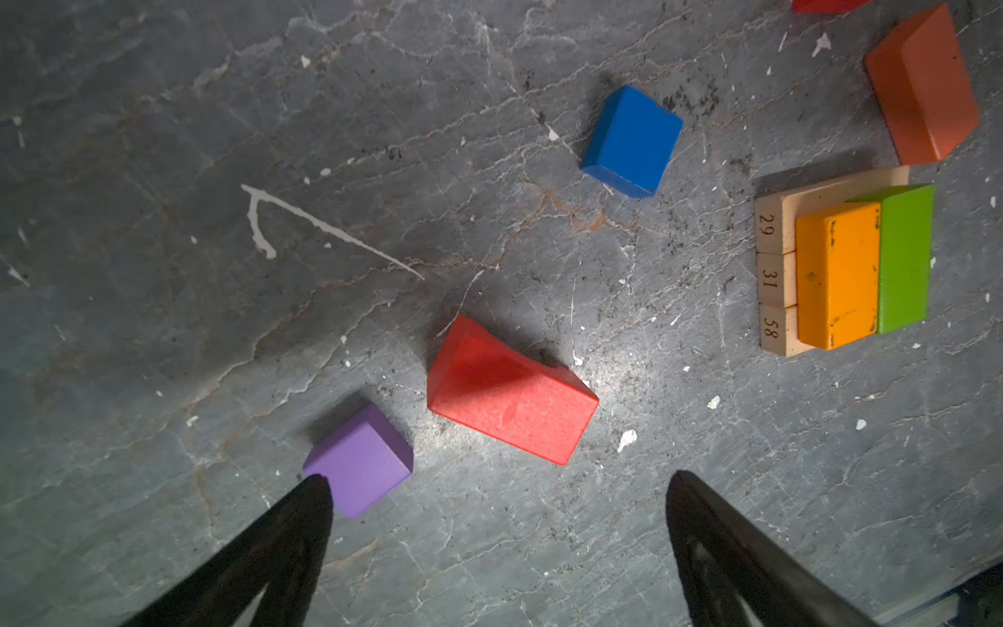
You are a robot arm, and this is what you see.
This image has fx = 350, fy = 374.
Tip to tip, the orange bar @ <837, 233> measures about 0.059 meters.
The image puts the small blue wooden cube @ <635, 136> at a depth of 0.136 meters.
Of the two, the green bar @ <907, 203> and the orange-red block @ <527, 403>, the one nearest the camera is the orange-red block.
